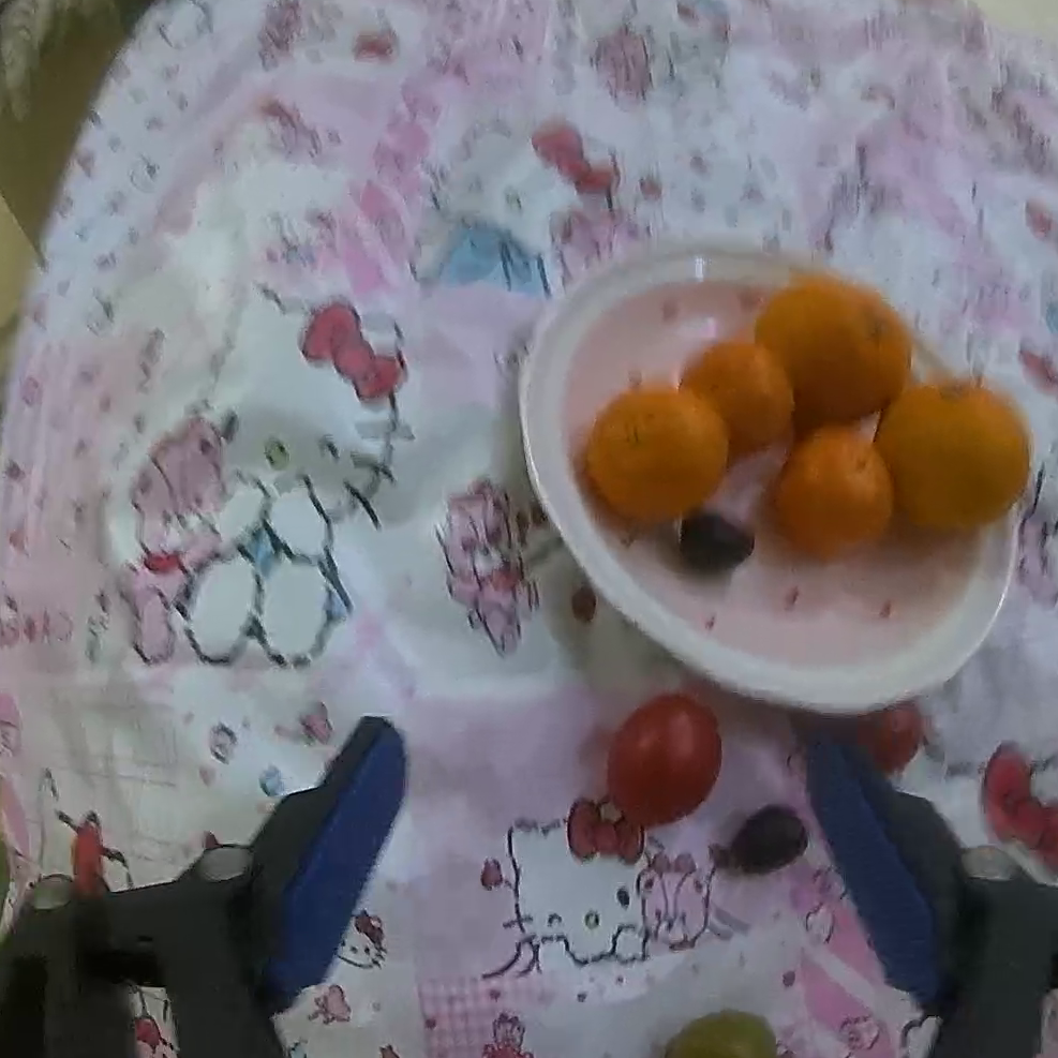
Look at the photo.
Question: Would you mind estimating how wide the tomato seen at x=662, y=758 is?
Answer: 38 millimetres

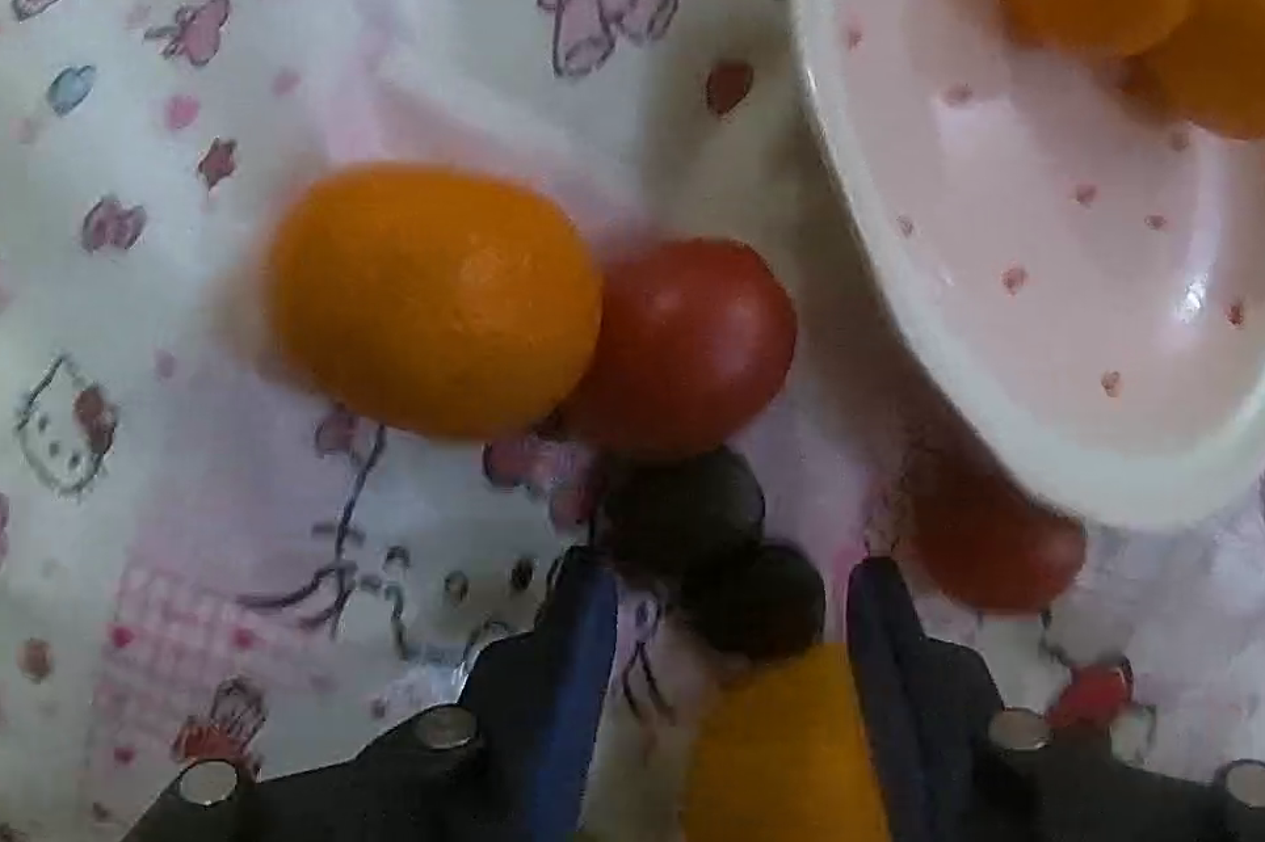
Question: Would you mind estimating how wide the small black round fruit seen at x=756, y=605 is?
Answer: 26 millimetres

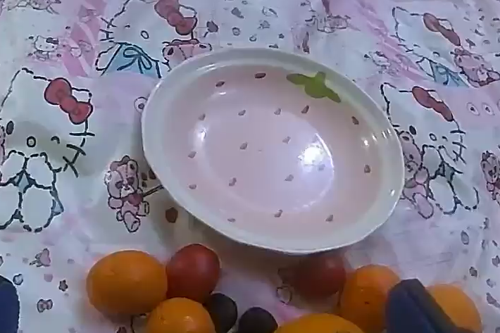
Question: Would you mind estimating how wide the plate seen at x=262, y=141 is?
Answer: 197 millimetres

